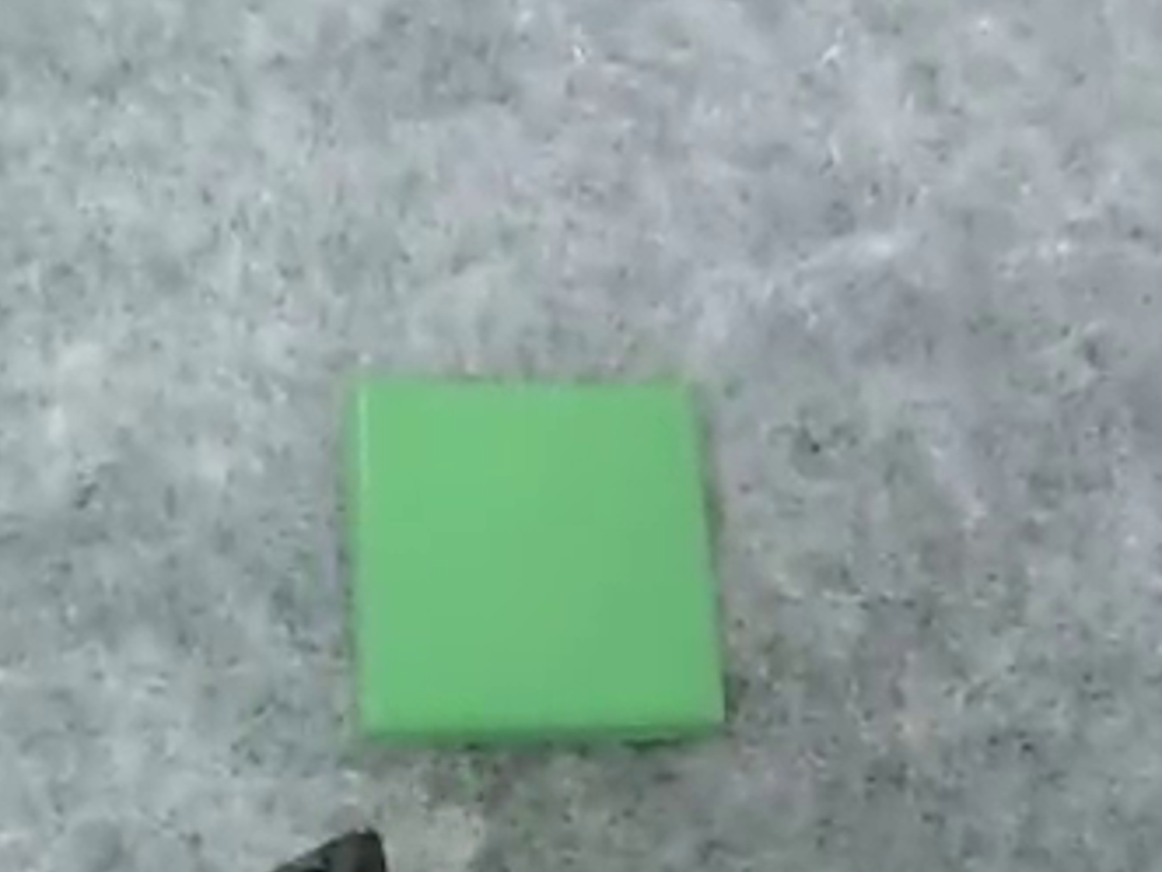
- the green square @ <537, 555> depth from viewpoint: 158 mm
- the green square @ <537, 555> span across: 37 mm
